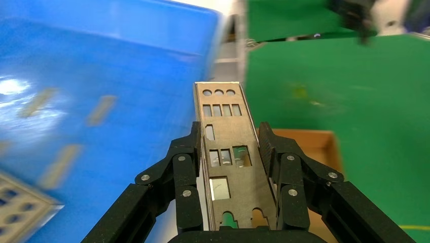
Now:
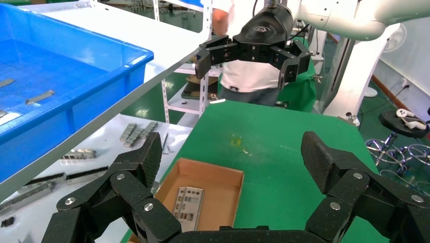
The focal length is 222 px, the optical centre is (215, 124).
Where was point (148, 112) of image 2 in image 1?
hidden
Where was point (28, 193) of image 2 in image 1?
hidden
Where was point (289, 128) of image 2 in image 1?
[354, 62]
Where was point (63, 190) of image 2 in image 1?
hidden
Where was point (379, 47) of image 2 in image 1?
out of view
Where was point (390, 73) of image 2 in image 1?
out of view
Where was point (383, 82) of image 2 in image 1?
out of view
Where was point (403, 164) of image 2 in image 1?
out of view
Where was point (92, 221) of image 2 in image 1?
on the gripper
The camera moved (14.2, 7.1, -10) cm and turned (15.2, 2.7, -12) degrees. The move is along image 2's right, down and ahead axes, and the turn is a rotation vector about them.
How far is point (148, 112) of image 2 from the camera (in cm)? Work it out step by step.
Match in image 1: hidden, so can't triangulate
Estimated depth ≈ 215.6 cm
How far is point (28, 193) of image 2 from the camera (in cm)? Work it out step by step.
Match in image 1: hidden, so can't triangulate
Estimated depth ≈ 62.7 cm
